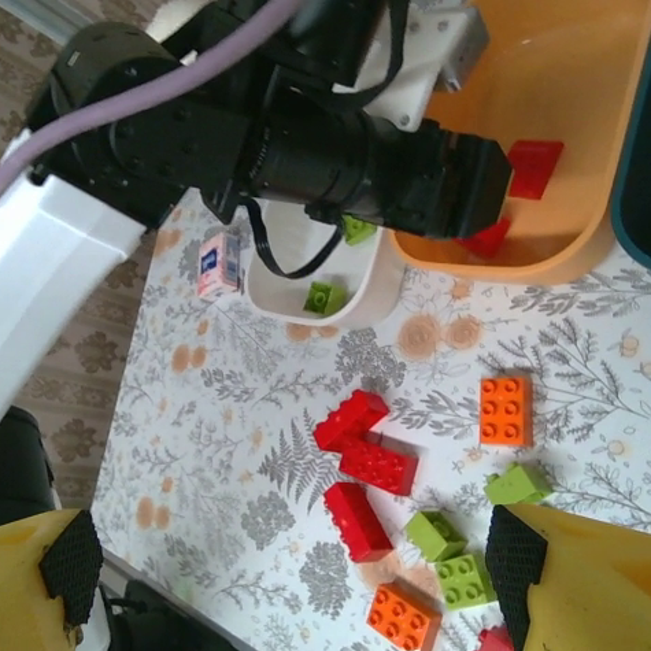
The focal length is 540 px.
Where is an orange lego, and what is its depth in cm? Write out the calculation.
Pixel: (505, 404)
Opposite edges: (506, 377), (506, 444)
Apparent span = 444 − 377 = 67 px
Actual span ≈ 4.7 cm
Depth = focal length × actual span / apparent span = 540 × 4.7 / 67 = 37.9 cm
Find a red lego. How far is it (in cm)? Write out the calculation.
Pixel: (361, 531)
Opposite edges: (337, 482), (375, 560)
Apparent span = √((375 − 337)² + (560 − 482)²) = 87 px
Actual span ≈ 6.6 cm
Depth = focal length × actual span / apparent span = 540 × 6.6 / 87 = 41.0 cm
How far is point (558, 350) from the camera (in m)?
0.382
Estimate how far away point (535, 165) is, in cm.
40.9
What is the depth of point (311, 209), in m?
0.300
